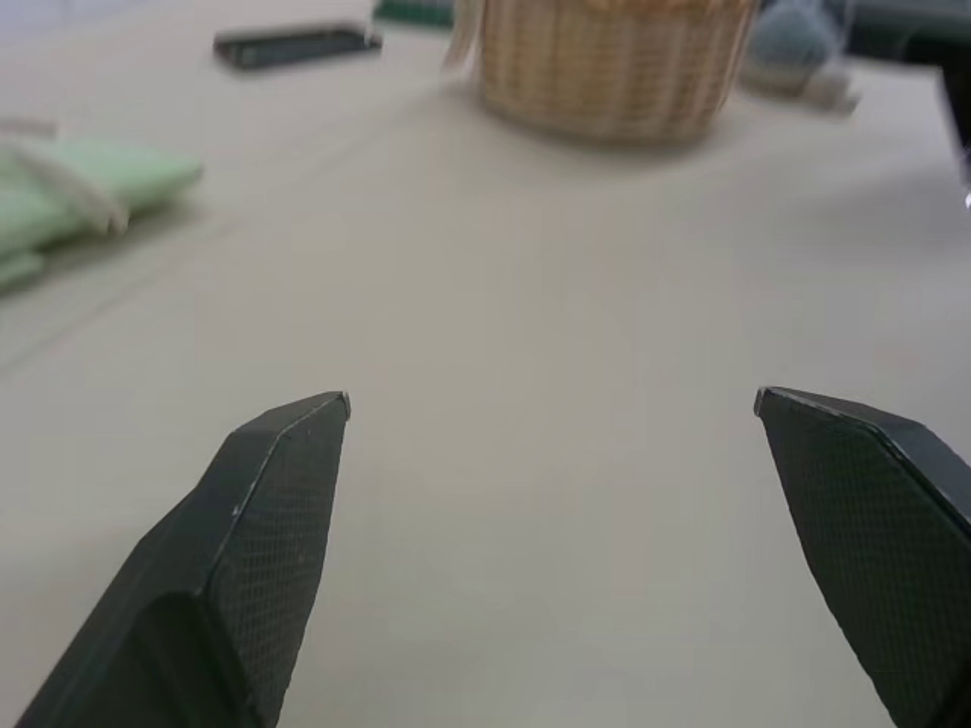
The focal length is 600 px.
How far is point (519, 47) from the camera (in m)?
0.42
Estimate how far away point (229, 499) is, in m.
0.06
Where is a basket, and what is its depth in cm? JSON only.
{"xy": [615, 69], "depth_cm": 39.7}
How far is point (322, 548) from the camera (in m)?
0.09
